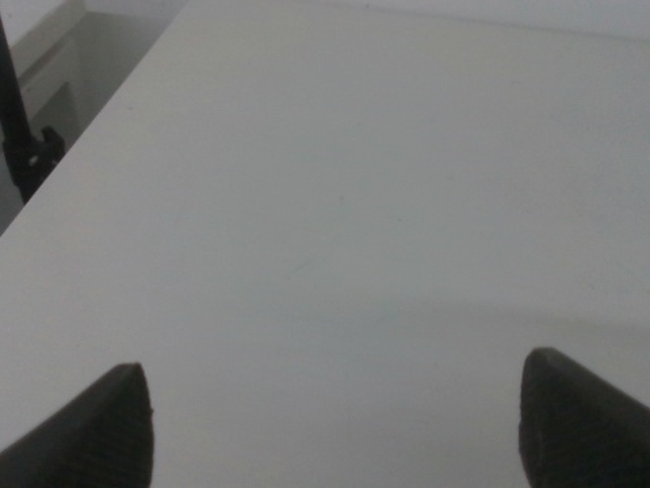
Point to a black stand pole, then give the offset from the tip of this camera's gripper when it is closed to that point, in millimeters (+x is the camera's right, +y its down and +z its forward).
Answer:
(6, 103), offset (-228, -130, 314)

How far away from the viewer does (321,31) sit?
0.555 meters

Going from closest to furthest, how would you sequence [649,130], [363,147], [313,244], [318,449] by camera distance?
[318,449], [313,244], [363,147], [649,130]

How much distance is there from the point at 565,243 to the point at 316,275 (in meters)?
0.141

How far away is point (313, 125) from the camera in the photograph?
0.428 metres

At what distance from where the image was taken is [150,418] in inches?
4.63

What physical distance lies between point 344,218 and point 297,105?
5.31 inches

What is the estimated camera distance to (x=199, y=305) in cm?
29.6

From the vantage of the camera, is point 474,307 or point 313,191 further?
point 313,191

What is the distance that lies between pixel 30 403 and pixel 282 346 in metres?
0.107

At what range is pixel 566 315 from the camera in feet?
0.987

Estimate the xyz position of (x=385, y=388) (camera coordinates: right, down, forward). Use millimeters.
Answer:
(26, 62, 264)

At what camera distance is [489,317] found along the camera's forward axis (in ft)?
0.973

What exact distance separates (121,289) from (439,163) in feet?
0.696

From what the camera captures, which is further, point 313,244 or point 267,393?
point 313,244

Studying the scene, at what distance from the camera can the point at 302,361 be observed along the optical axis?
27.4cm

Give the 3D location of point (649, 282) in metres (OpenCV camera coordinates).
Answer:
(0.167, 0.020, 0.319)

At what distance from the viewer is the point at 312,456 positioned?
0.240 metres
